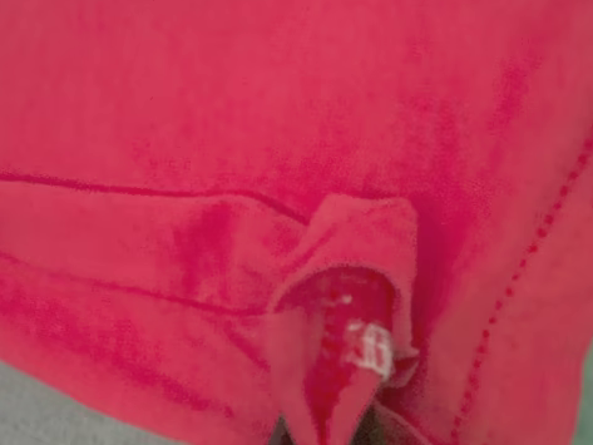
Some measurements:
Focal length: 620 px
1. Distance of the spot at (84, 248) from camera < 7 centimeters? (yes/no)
no
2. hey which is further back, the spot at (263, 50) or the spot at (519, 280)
spot at (263, 50)
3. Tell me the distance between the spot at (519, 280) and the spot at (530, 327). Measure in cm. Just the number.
0.9
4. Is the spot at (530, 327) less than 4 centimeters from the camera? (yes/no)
no
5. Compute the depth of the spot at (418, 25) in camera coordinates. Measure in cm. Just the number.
10.8
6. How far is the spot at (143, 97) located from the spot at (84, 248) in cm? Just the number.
3.2
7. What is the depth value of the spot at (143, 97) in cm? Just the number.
12.4
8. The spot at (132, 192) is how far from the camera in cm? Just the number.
12.4
